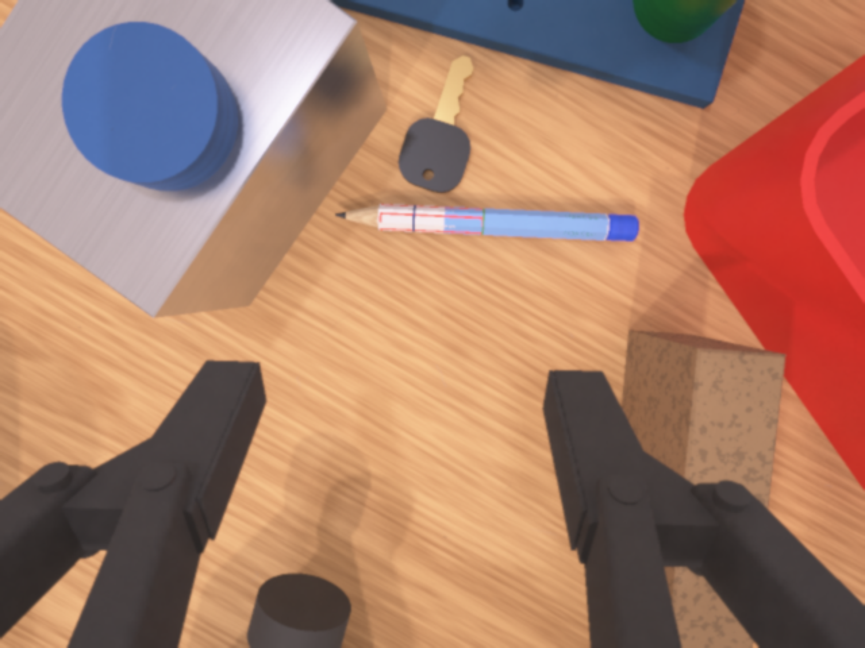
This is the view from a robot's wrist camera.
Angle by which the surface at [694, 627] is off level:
0 degrees
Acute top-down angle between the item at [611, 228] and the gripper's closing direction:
1 degree
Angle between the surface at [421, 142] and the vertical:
90 degrees
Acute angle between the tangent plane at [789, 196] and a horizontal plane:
90 degrees
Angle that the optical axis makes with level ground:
86 degrees
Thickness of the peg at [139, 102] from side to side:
3.4 centimeters
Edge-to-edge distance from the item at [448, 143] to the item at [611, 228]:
0.5 centimeters
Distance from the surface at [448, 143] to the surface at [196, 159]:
9.8 centimeters
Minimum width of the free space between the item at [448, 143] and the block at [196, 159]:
1.1 centimeters
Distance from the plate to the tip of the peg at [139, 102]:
1.2 centimeters
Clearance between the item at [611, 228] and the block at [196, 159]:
0.7 centimeters
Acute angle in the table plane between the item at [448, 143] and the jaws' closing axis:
73 degrees
